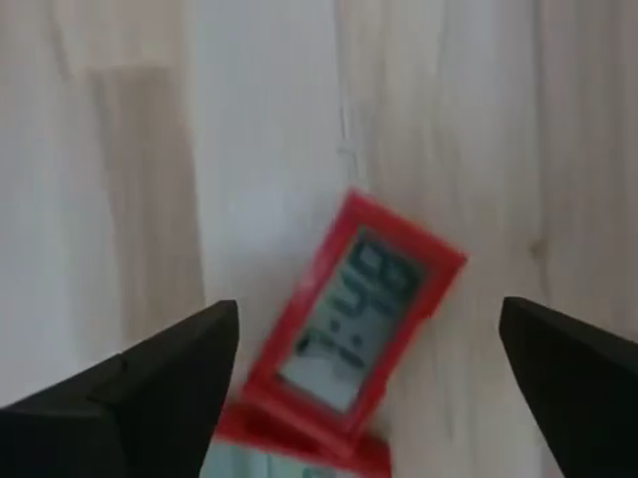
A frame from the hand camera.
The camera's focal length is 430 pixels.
(1) Which sits closer to the camera, the surface at x=269, y=125 or the surface at x=146, y=444, in this frame?
Solution: surface at x=146, y=444
(2) What's the depth of the surface at x=194, y=47 in this frame in mm? Just the number.
Solution: 129
(3) depth of the surface at x=406, y=303
(in mm) Just the number.
Solution: 117
(4) Taking 70 millimeters as the threshold, is the surface at x=435, y=84 beyond it from the camera? (yes/no)
Solution: yes
